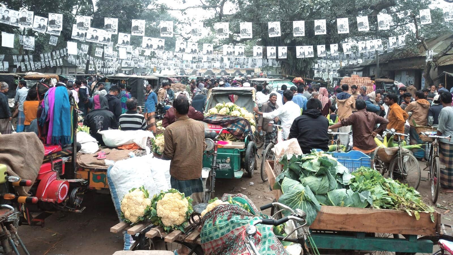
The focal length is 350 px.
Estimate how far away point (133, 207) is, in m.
3.150
